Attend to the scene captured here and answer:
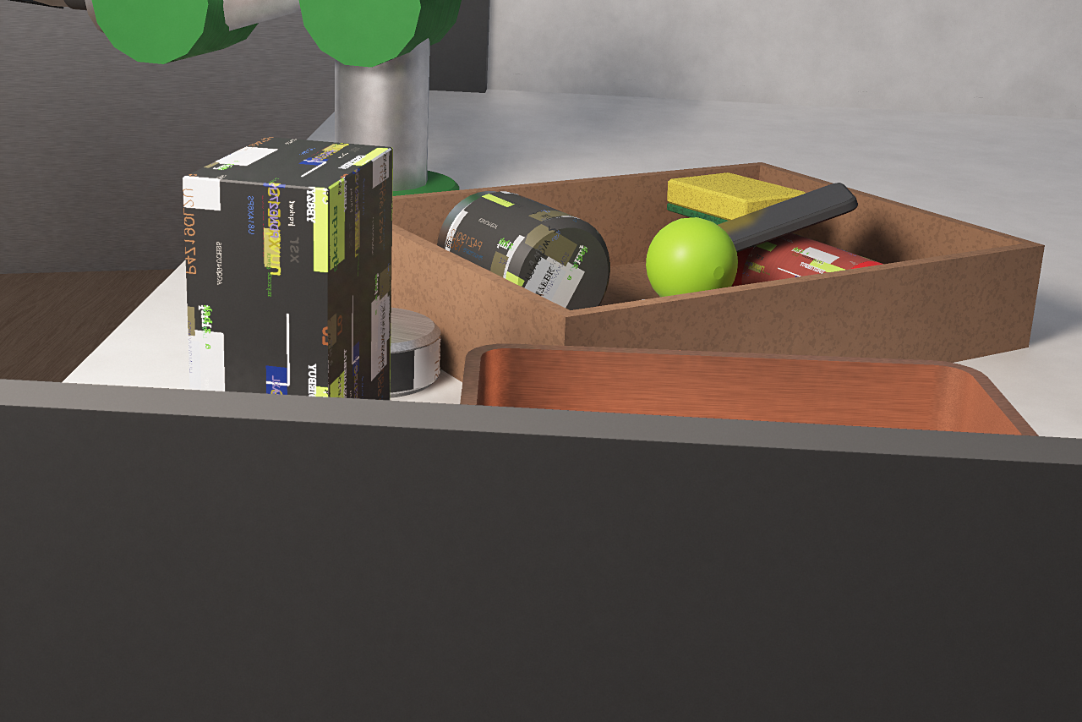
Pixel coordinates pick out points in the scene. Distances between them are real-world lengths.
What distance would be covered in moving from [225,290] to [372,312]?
8.5cm

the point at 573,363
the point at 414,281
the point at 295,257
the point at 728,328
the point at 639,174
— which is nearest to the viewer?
the point at 295,257

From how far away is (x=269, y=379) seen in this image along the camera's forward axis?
655 mm

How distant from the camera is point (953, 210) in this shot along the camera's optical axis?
1472 mm

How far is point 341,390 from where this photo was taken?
26.41 inches

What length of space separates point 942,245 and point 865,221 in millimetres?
80

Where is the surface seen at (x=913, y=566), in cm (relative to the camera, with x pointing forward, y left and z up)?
(41.6, -10.4, -5.7)

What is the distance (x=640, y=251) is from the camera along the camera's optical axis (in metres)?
1.216

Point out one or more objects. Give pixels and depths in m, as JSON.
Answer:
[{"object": "sponge", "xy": [723, 196], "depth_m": 1.124}]

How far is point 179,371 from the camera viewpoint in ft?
3.061

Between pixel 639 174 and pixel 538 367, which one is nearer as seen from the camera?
pixel 538 367

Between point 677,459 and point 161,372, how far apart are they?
590 millimetres

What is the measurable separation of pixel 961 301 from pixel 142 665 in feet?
2.322

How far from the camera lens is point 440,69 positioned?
202.4 cm

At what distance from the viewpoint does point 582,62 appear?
2048 mm

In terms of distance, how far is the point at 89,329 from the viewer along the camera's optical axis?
12.617 ft

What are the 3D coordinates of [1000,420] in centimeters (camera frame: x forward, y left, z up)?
(73.3, -22.6, -2.9)

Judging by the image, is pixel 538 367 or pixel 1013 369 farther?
pixel 1013 369
